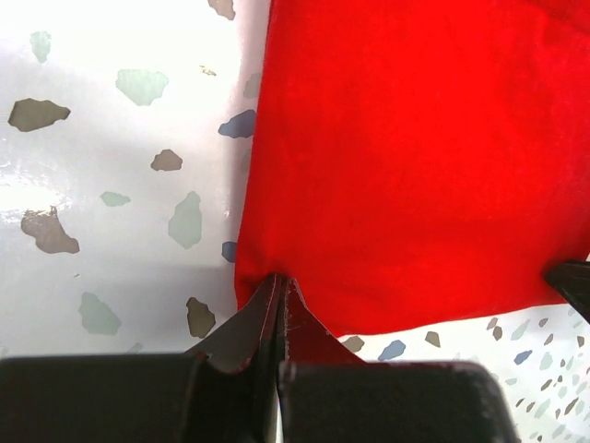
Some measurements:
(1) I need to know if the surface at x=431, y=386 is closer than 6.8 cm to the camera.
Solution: yes
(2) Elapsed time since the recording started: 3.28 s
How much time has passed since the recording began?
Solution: 3.28 s
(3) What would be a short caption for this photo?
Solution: Gripper at a cloth's edge
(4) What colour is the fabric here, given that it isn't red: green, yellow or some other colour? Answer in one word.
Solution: Red
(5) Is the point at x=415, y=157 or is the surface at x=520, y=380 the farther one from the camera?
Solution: the surface at x=520, y=380
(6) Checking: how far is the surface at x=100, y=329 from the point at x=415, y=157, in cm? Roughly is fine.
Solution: 14 cm
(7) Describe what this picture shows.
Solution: A dark gripper reaches the edge of a red cloth lying on a shiny white surface patterned with grey, green, brown and blue speckles.
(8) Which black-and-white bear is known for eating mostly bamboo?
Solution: The giant panda
